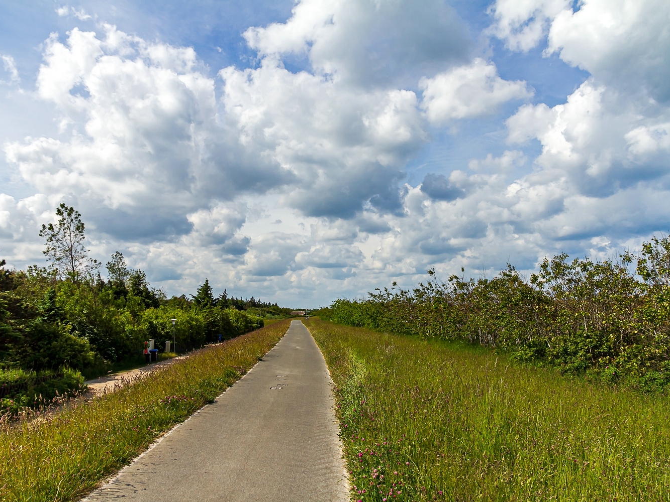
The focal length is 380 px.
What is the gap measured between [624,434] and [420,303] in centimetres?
2107

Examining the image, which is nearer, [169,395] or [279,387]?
[169,395]

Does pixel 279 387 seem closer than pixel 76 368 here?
Yes

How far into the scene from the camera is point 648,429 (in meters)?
5.79

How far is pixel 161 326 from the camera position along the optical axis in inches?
1027

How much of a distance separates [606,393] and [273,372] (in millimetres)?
10112

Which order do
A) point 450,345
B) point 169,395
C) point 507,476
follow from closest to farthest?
1. point 507,476
2. point 169,395
3. point 450,345

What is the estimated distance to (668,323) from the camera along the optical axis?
8747 mm

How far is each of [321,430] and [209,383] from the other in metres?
4.94

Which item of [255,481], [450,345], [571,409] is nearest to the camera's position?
[255,481]

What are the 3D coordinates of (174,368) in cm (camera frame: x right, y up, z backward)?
(-529, -389, -1226)

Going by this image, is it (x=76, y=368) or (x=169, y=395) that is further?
(x=76, y=368)

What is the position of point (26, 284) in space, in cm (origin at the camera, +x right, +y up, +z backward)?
(-1621, -177, -1936)

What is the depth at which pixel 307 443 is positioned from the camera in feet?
20.1

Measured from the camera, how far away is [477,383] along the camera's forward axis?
822 centimetres

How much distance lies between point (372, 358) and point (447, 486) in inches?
369

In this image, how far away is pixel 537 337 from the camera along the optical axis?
1405cm

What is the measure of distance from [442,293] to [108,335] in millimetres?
18979

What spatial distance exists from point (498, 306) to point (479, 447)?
1213 cm

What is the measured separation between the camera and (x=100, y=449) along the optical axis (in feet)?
16.6

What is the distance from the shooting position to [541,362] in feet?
41.1

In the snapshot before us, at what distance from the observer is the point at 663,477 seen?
4.05m

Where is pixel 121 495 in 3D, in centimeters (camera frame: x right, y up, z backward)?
(-238, -273, -414)
